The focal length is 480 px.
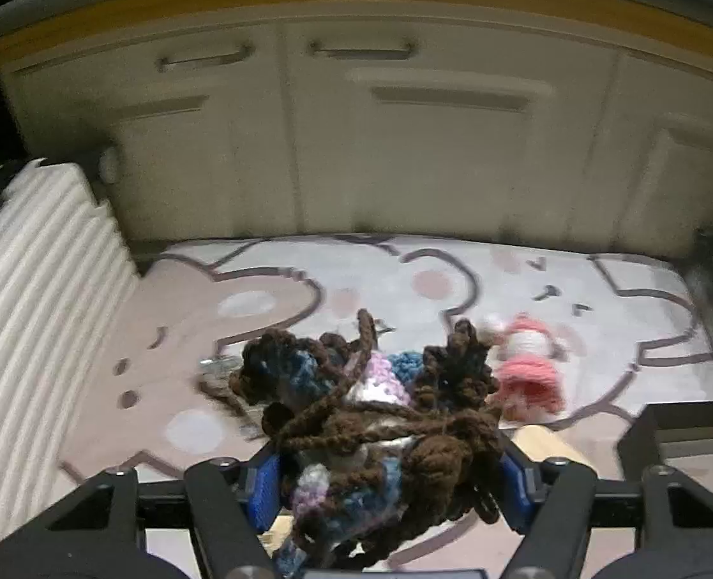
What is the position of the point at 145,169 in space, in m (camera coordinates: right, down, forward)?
(-0.272, -0.154, 0.543)

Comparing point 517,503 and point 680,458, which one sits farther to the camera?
point 680,458

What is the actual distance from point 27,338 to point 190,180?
0.278 meters

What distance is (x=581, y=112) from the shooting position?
0.428 meters

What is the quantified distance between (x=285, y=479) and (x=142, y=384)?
0.381 meters

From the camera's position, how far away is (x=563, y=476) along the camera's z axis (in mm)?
85

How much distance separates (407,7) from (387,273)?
29.3 cm

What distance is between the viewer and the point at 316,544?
103 mm

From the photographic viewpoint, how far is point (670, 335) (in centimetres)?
47.7

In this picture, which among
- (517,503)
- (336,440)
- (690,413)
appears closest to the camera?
(517,503)

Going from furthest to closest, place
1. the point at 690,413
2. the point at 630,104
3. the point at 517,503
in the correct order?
the point at 630,104 > the point at 690,413 > the point at 517,503

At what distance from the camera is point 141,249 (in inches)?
24.37

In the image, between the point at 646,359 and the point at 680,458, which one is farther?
the point at 646,359

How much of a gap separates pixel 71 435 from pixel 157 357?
0.130m

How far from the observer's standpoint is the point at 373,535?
109mm

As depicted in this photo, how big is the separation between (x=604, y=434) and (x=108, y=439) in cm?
49.0

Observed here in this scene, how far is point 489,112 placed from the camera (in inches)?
18.65

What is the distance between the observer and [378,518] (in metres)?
0.105

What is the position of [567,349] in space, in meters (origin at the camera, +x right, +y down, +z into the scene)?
(0.227, 0.064, 0.466)

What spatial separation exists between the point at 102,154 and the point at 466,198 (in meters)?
0.453

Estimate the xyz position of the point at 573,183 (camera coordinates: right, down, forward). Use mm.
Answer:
(252, -127, 496)

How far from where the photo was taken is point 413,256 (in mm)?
551

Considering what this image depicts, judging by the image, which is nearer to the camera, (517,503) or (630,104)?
(517,503)
